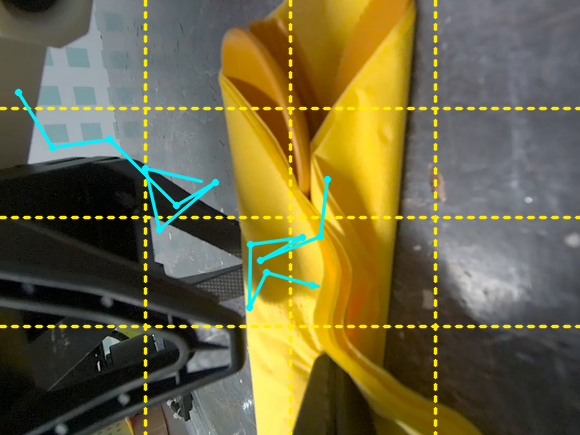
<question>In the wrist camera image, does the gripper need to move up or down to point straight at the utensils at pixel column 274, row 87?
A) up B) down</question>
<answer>A</answer>
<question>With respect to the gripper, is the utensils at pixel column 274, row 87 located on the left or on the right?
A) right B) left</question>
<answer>B</answer>
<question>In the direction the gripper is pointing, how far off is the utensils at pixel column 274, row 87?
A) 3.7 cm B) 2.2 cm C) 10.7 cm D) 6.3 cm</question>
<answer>B</answer>
